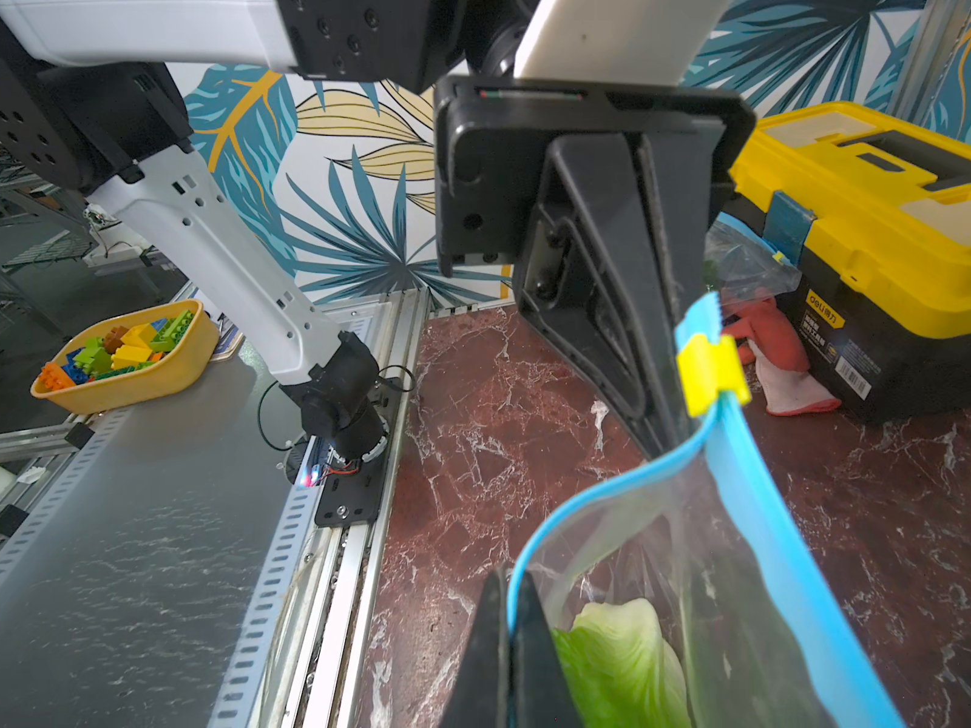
How much further along its pointing direction must the tool tip go to reach the level of the yellow slider at (712, 374)? Give it in cm. Leave out the unit.
0.9

Could you tell me how far to the left or right the yellow slider at (712, 374) is from the fingers? Give it in cm. Leave out the unit. Positive means right.
4.0

depth from camera for the yellow toolbox at (916, 239)
Give it in cm. Leave out the unit.
32.2

For the yellow toolbox at (916, 239), what's the left/right correction for the gripper? Give it in cm. Leave out the unit. Use signs: + is right.
32.1

